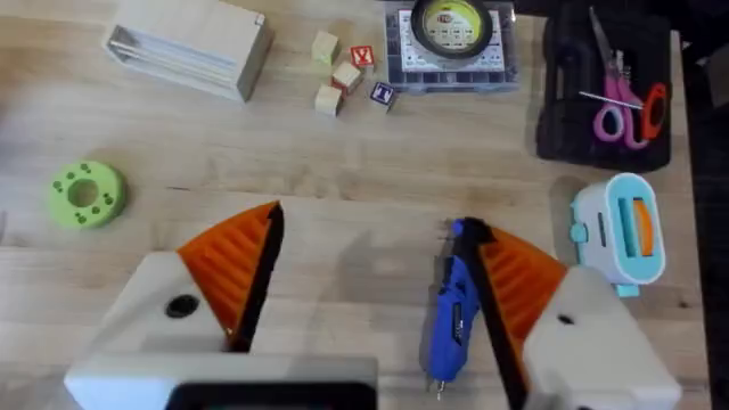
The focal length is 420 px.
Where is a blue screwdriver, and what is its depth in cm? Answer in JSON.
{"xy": [457, 294], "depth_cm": 52.2}
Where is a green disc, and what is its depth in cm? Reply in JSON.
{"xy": [87, 197], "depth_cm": 54.3}
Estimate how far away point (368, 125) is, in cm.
59.7
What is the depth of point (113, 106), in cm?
57.3
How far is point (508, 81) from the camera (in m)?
0.593
